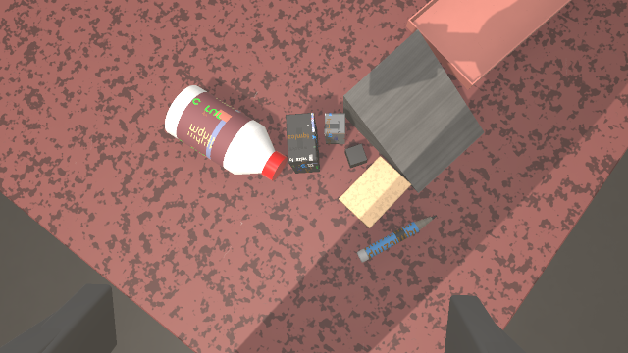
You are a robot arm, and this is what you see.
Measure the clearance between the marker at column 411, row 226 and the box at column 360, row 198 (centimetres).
1.6 cm
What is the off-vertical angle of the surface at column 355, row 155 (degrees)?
90 deg
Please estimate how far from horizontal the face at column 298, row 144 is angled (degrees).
0 deg
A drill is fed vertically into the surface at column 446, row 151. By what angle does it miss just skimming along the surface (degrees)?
60 deg
